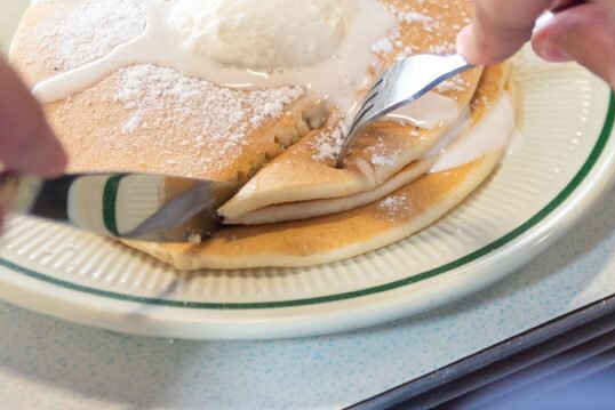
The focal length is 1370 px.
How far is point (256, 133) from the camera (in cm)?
39.1
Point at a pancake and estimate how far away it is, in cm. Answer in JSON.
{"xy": [268, 121], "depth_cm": 39.3}
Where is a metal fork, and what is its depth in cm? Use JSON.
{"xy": [401, 89], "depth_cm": 39.5}
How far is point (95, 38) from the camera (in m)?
0.418
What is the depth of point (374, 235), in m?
0.372
